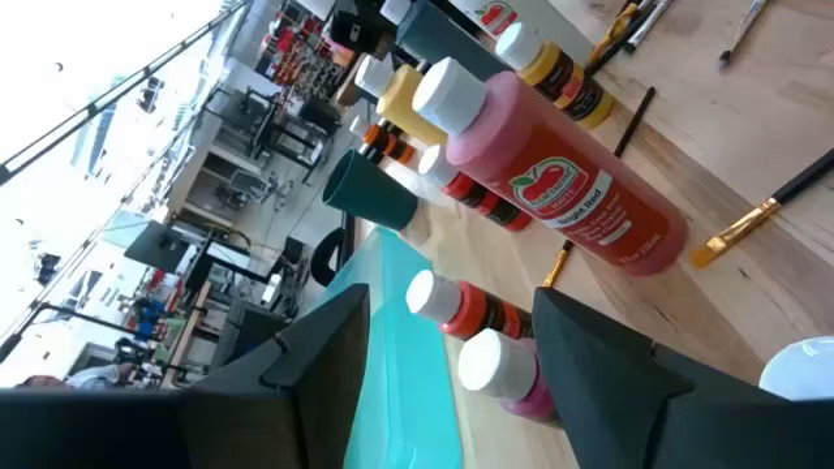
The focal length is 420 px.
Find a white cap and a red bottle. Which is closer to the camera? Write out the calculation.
White cap: pixel (450, 95), depth ≈ 17.7 cm
Red bottle: pixel (467, 310), depth ≈ 24.3 cm
Comparison: 17.7 < 24.3
Closer: white cap
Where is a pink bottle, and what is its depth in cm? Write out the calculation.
Pixel: (523, 150)
Endpoints: (520, 206), (580, 128)
Apparent span = √((580 - 520)² + (206 - 128)²) = 98 px
Physical span ≈ 4.6 cm
Distance = focal length × physical span / apparent span = 420 × 4.6 / 98 = 19.7 cm
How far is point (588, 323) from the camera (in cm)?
8.2
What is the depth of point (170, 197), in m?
3.92
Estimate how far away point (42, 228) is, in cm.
321.8
